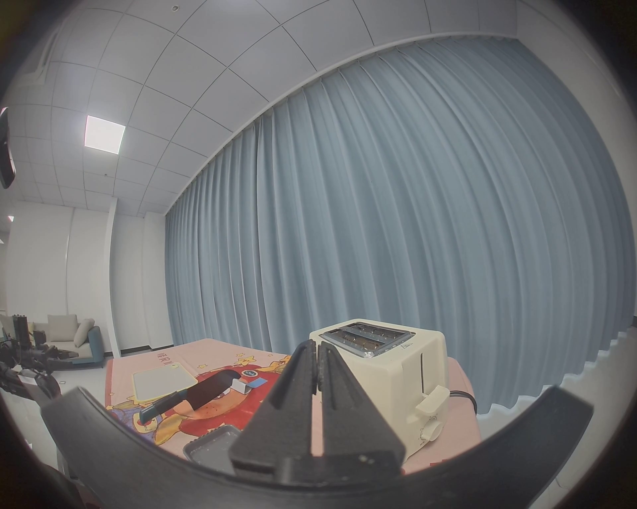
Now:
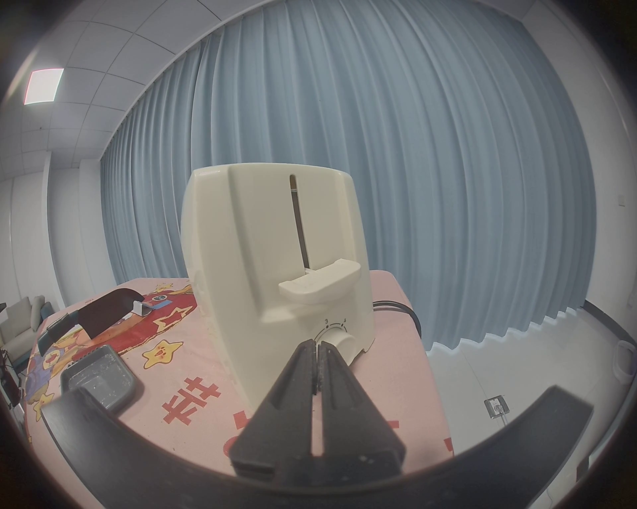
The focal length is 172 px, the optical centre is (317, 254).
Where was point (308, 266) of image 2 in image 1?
[423, 392]
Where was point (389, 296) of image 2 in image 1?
[456, 386]
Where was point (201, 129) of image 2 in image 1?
[266, 207]
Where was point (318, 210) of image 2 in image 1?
[429, 365]
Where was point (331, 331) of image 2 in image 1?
[431, 422]
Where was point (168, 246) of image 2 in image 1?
[231, 305]
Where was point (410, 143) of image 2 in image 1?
[459, 215]
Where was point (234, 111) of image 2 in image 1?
[295, 192]
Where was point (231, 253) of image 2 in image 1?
[403, 402]
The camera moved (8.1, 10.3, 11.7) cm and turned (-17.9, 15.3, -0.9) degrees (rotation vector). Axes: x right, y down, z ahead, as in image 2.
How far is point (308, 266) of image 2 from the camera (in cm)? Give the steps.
In image 1: (423, 392)
Lens distortion: too large to triangulate
Depth ≈ 11.0 cm
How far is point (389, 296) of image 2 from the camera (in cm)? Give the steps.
In image 1: (456, 386)
Lens distortion: too large to triangulate
Depth ≈ 25.0 cm
